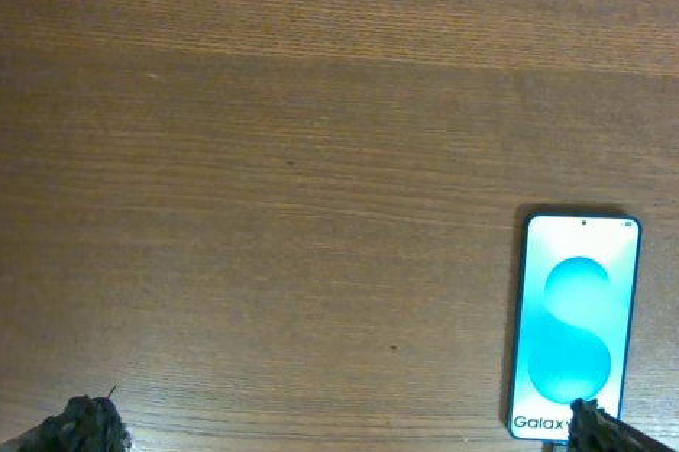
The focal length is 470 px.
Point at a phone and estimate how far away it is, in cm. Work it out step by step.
Pixel: (579, 255)
Endpoints: (563, 440), (583, 215)
Size in the image = √((583 − 563)² + (440 − 215)²) = 226 px
True size ≈ 15.8 cm
Distance = focal length × true size / size in the image = 470 × 15.8 / 226 = 32.9 cm
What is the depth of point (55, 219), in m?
0.330
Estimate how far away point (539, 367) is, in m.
0.324
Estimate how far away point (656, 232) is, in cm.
31.8
